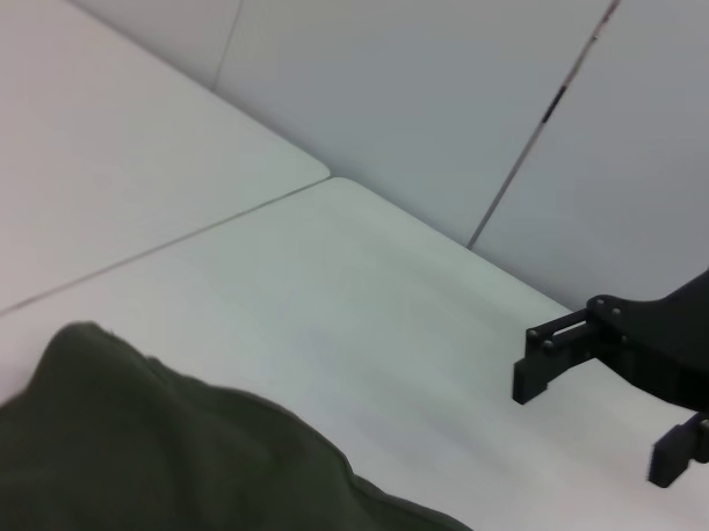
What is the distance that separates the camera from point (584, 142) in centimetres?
73.5

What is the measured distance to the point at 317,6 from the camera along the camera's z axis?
2.662ft

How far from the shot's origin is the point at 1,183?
542 millimetres

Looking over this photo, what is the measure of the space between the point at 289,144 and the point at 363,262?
0.826 ft

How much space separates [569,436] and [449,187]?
0.337 m

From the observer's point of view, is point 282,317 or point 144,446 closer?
point 144,446

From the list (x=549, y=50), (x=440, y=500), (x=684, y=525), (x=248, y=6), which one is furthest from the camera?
(x=248, y=6)

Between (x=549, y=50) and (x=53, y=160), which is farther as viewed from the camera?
(x=549, y=50)

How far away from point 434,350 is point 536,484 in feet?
0.460

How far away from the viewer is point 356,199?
2.661ft

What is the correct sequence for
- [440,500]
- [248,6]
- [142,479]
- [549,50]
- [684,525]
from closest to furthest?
1. [142,479]
2. [440,500]
3. [684,525]
4. [549,50]
5. [248,6]

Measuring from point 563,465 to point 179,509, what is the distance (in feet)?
1.002

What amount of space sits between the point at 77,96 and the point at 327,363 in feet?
1.355

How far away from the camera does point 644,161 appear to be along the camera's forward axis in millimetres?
716

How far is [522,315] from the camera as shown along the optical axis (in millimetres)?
730

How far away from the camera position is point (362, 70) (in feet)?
2.670

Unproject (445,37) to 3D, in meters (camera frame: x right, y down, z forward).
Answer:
(0.096, -0.244, 0.762)

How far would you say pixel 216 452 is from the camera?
376 millimetres

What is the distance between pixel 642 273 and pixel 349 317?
1.138 ft

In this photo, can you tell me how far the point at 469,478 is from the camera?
48.1cm

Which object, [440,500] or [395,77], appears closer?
[440,500]

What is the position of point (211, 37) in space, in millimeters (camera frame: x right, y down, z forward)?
(-178, -284, 884)

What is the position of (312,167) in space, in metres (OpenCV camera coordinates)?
(-0.050, -0.116, 0.837)
